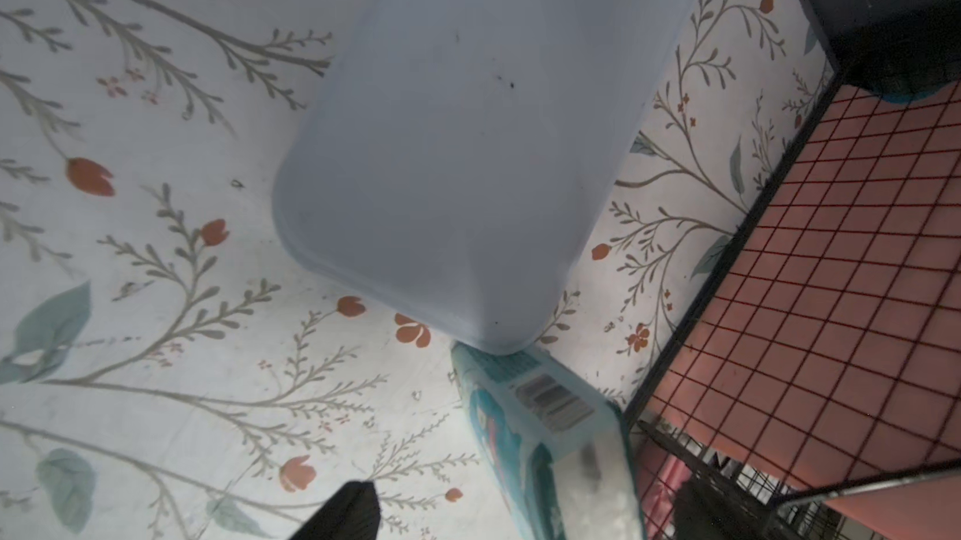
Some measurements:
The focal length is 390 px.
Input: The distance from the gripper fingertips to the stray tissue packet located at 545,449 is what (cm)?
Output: Close to 1.9 cm.
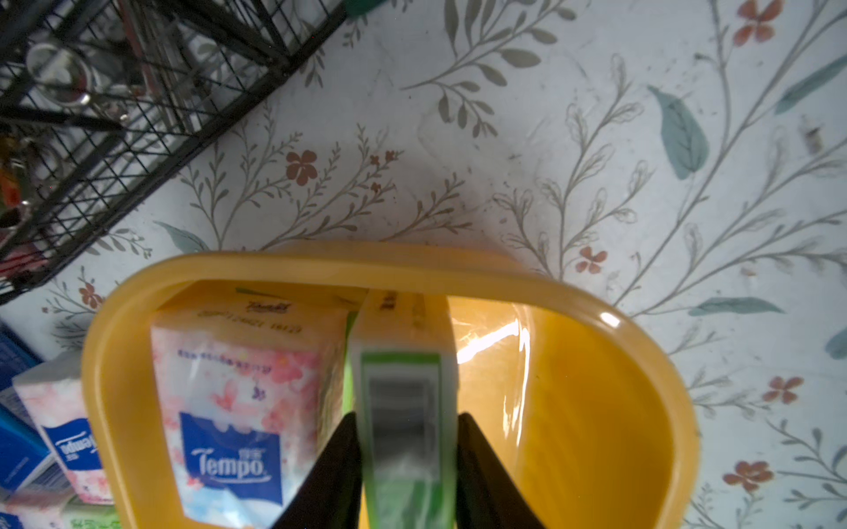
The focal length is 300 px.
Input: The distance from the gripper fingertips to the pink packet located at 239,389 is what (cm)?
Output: Close to 5.3 cm.
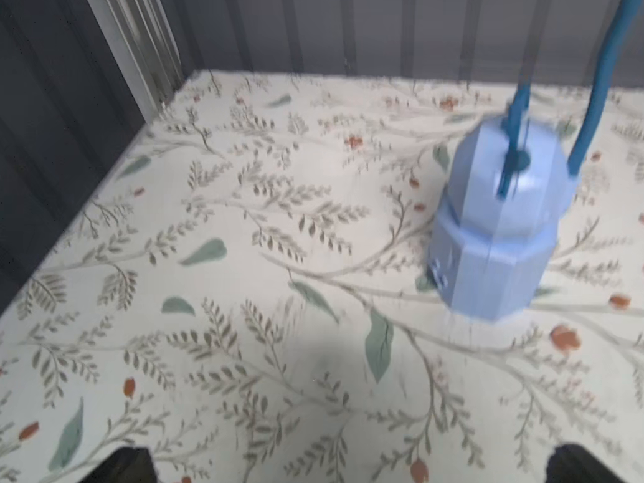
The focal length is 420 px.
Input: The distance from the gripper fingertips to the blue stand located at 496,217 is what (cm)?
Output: Close to 12.2 cm.
